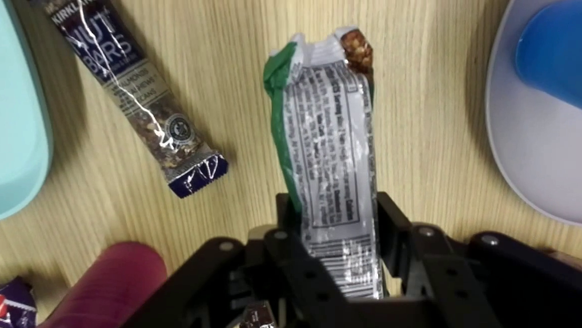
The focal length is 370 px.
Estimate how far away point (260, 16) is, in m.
0.230
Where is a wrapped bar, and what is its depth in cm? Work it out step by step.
Pixel: (331, 146)
Edges: (281, 168), (374, 162)
Size in pixels = √((374 - 281)² + (168 - 162)²) = 93 px
Physical size ≈ 3.5 cm
Depth = focal length · physical size / size in pixels = 370 · 3.5 / 93 = 13.9 cm
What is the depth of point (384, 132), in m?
0.267
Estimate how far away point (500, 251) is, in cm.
11.4
